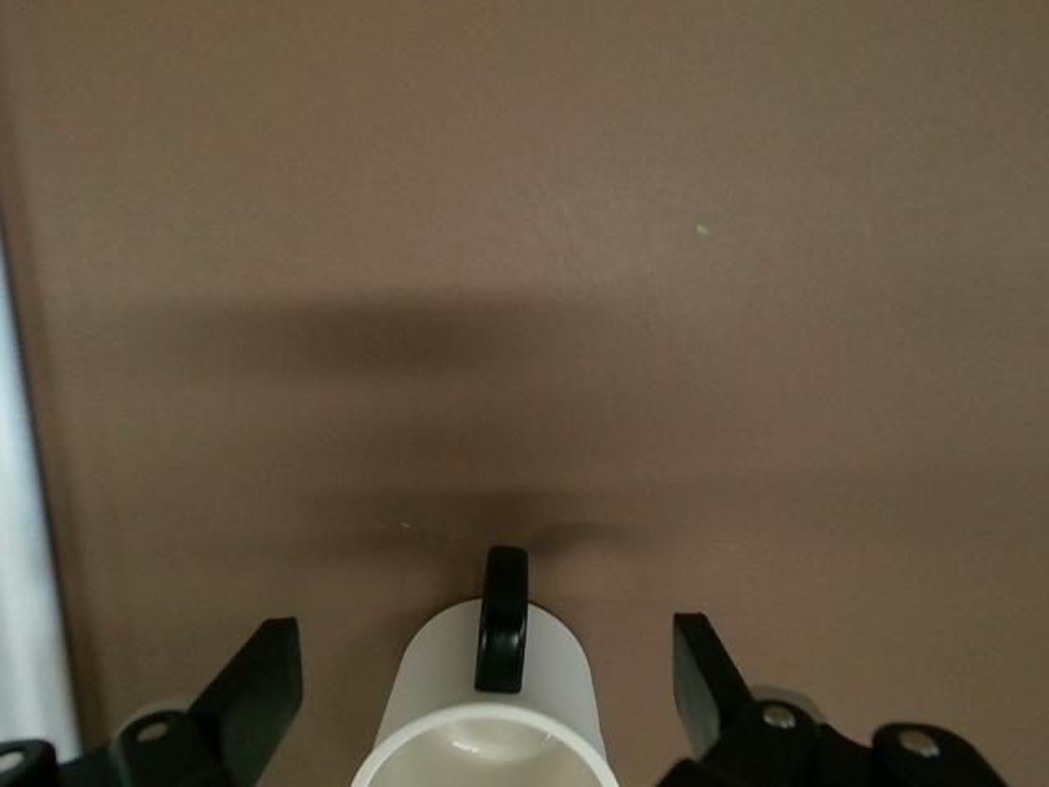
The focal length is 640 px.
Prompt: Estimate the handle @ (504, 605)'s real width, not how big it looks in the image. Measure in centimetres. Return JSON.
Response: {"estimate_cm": 1.6}

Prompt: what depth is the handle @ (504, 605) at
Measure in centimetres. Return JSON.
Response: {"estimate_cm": 22.6}

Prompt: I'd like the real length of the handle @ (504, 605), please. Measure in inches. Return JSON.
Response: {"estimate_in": 2.2}

